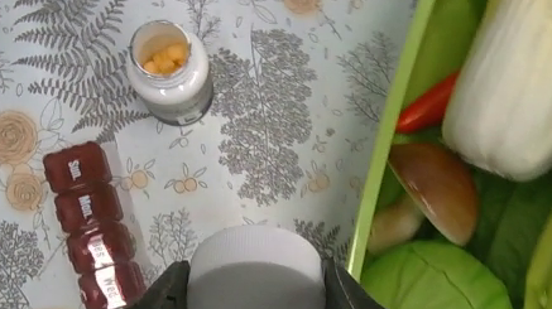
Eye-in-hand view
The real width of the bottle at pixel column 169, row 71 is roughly 4.8 centimeters.
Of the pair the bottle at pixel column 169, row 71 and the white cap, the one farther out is the bottle.
